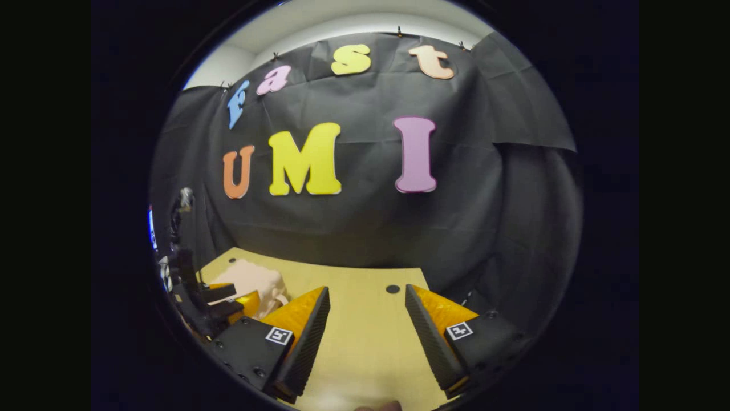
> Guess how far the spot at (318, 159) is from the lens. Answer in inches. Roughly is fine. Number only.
27
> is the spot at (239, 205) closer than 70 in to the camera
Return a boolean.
True
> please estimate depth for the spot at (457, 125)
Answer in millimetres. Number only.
587
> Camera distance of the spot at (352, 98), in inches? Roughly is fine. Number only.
24
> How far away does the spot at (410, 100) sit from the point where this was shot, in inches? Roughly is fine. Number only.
23
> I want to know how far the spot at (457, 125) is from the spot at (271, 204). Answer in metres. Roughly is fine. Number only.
0.87
